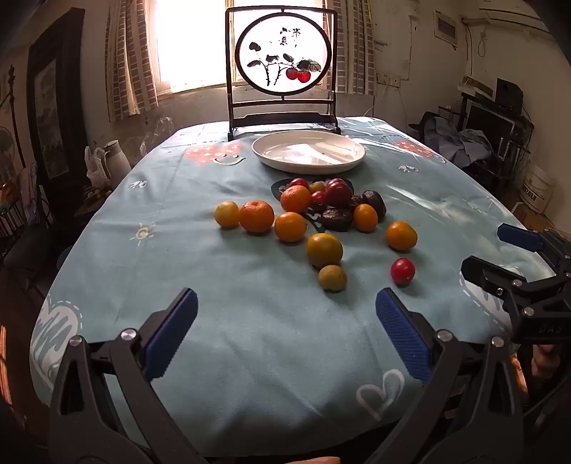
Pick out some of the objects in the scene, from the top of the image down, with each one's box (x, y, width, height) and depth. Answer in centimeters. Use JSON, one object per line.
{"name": "round framed decorative screen", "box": [235, 12, 97, 84], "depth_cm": 53.1}
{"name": "red cherry tomato", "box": [297, 70, 14, 13], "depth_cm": 57.7}
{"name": "white oval plate", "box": [252, 130, 113, 45], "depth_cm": 50.3}
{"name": "white kettle", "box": [101, 140, 30, 50], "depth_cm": 80.0}
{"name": "red cherry tomato", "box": [325, 182, 28, 25], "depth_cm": 28.9}
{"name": "dark dried date", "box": [362, 190, 24, 33], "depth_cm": 29.5}
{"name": "red cherry tomato", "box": [311, 191, 15, 13], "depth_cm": 31.4}
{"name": "dark dried date", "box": [348, 195, 16, 17], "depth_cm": 31.2}
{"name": "yellow-green round fruit", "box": [214, 201, 26, 28], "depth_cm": 28.1}
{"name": "dark dried date", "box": [320, 208, 33, 24], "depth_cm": 28.0}
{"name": "yellow-green round fruit", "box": [306, 233, 37, 36], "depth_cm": 22.6}
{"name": "red cherry tomato", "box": [390, 258, 25, 28], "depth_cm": 20.6}
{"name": "yellow-green round fruit", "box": [318, 265, 29, 27], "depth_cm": 20.7}

